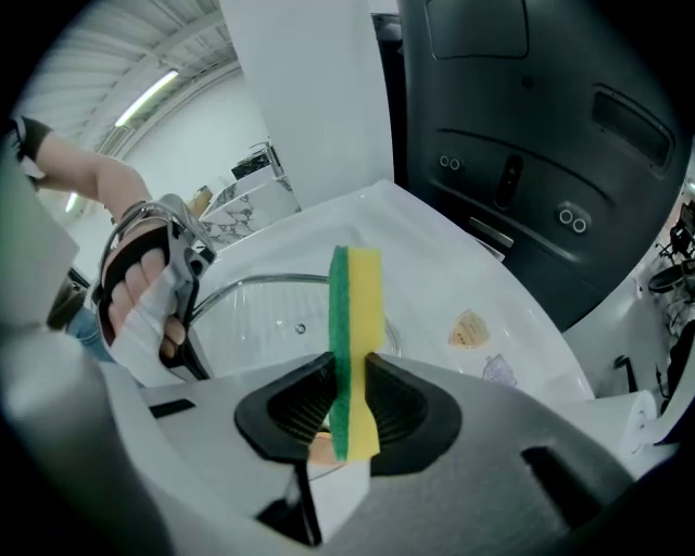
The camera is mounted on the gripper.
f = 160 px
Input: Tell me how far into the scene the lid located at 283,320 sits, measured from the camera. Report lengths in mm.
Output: 229
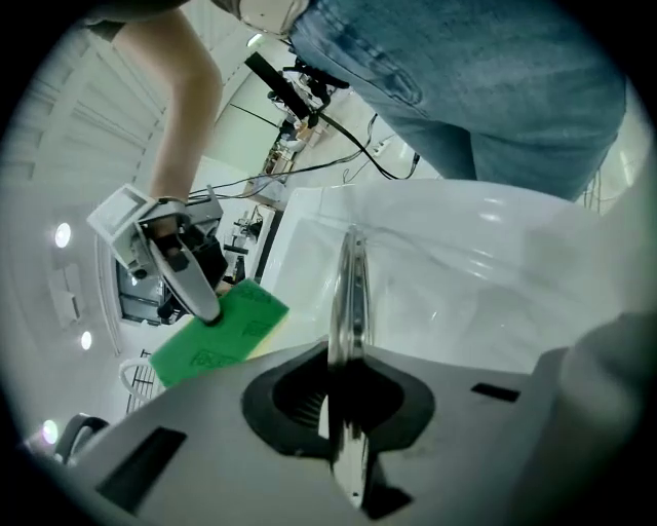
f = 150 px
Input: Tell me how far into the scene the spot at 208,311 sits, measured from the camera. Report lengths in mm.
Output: 117
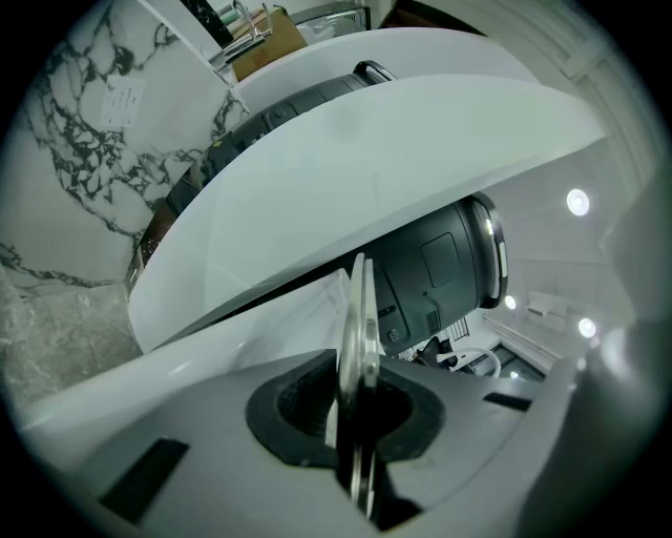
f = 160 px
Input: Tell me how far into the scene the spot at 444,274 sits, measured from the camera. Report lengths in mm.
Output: 470
